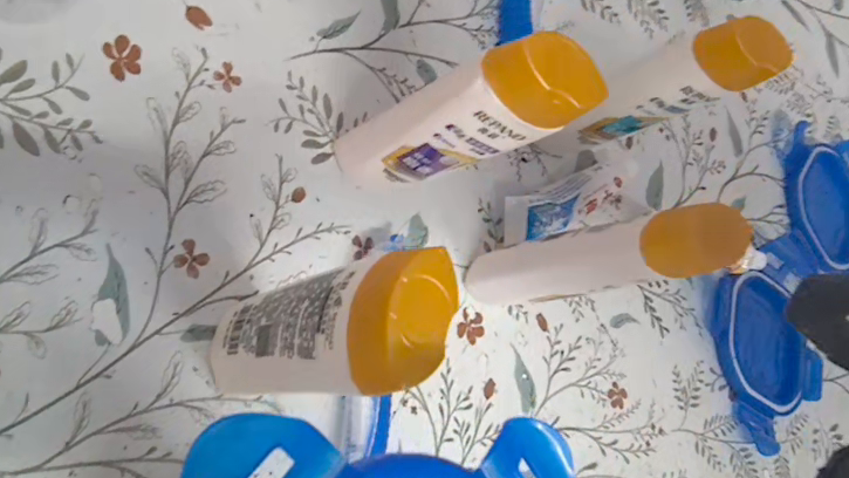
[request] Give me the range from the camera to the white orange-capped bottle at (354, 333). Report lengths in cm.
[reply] 22.6 centimetres
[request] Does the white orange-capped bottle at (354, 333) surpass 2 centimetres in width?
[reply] Yes
